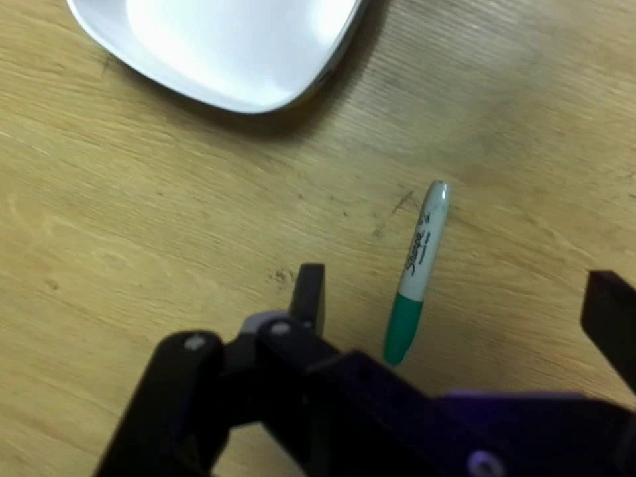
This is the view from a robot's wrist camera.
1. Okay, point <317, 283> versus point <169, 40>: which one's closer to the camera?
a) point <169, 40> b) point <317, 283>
b) point <317, 283>
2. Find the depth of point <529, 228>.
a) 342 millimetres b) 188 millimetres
a) 342 millimetres
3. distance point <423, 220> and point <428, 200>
15 millimetres
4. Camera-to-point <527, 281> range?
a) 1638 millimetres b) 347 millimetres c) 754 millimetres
b) 347 millimetres
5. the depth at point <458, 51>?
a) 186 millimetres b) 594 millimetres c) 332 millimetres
c) 332 millimetres
